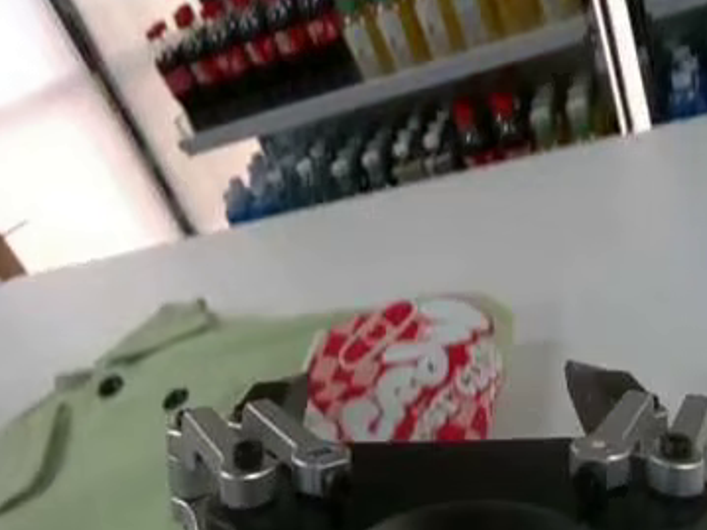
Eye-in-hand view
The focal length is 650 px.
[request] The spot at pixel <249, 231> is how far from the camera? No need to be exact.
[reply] 0.59 metres
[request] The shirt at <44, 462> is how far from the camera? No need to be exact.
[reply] 0.39 metres
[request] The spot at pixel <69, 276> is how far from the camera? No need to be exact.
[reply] 0.69 metres
